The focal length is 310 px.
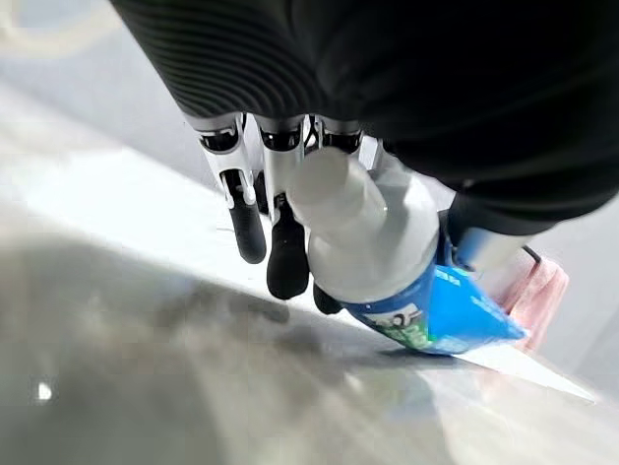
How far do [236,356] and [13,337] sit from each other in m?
0.049

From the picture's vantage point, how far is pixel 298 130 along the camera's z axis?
127mm

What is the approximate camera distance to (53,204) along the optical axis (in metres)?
0.131

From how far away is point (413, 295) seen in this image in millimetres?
108

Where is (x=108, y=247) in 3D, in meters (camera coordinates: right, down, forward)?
(-0.075, 0.006, 0.117)

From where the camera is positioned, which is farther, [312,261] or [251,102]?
[312,261]

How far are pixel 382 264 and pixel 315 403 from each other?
0.045 m

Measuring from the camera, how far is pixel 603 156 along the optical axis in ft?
0.154

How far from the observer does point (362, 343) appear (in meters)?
0.140

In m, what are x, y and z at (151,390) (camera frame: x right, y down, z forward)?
(-0.034, 0.034, 0.065)

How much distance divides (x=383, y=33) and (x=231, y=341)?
0.282ft

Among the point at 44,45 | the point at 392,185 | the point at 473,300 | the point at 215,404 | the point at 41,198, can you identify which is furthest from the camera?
the point at 44,45

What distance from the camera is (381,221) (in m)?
0.086

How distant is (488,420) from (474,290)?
0.070 m

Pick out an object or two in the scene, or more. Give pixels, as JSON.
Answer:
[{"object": "white cap", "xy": [340, 193]}]

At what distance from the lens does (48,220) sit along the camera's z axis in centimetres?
11.4

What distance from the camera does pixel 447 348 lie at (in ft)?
0.538

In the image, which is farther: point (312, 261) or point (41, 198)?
point (41, 198)
